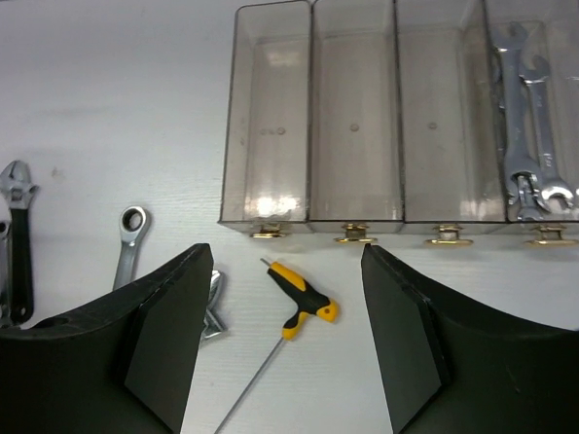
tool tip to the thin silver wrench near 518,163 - 30.6 cm
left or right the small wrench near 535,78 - right
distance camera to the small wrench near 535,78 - 37.4 cm
